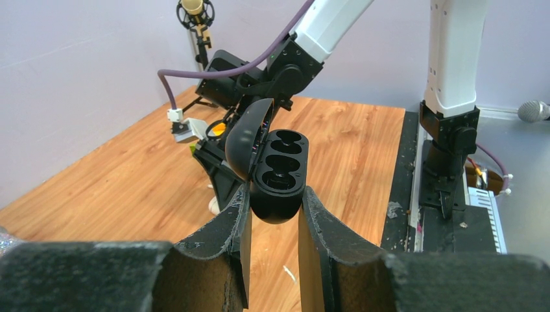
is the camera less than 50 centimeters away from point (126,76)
nope
